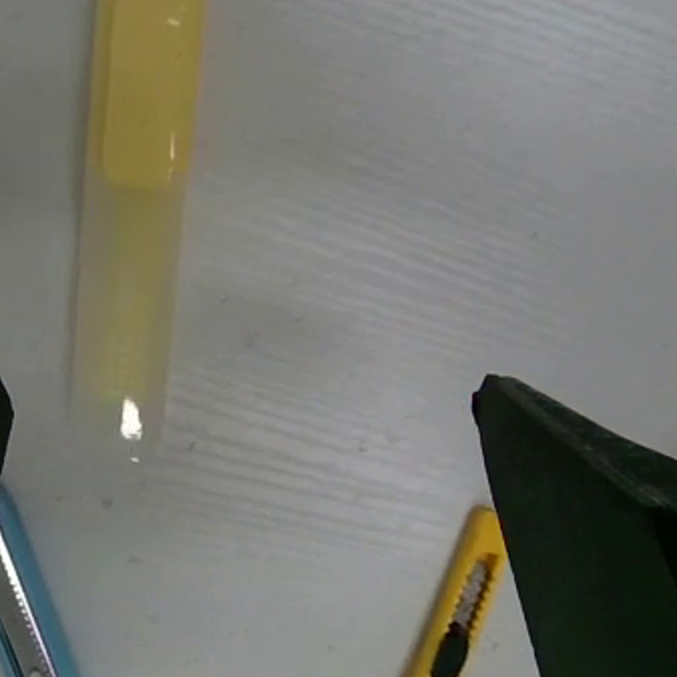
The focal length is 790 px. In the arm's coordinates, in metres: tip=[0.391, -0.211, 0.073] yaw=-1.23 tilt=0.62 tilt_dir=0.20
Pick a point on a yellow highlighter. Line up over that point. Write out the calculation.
Yellow highlighter: pixel (149, 33)
Where the gripper would land: (228, 310)
Offset right in the picture ≈ -0.016 m
Offset up in the picture ≈ 0.067 m
Picture right, in the arm's axes = (cos(yaw), sin(yaw)) = (cos(-1.23), sin(-1.23)) = (0.334, -0.942)
Picture up, in the arm's axes = (-sin(yaw), cos(yaw)) = (0.942, 0.334)
Move = offset right × picture right + offset up × picture up = -0.016 × (0.334, -0.942) + 0.067 × (0.942, 0.334) = (0.058, 0.037) m
Target = tip + move = (0.391, -0.211) + (0.058, 0.037) = (0.449, -0.174) m
Distance to move = √(0.058² + 0.037²) = 0.069 m
Lined up already (within 0.02 m)? 0.069 ≥ 0.02, so no
